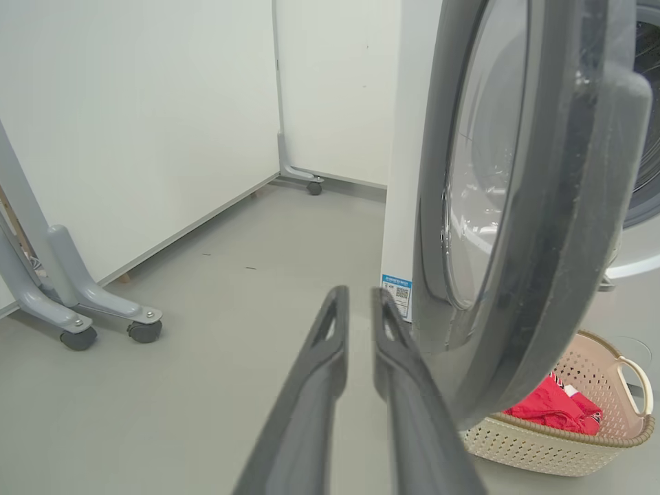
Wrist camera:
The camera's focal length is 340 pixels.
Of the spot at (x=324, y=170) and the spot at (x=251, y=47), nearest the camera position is the spot at (x=251, y=47).
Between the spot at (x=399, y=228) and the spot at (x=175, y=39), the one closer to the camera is the spot at (x=399, y=228).
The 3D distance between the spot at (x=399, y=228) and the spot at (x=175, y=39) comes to 74 cm.
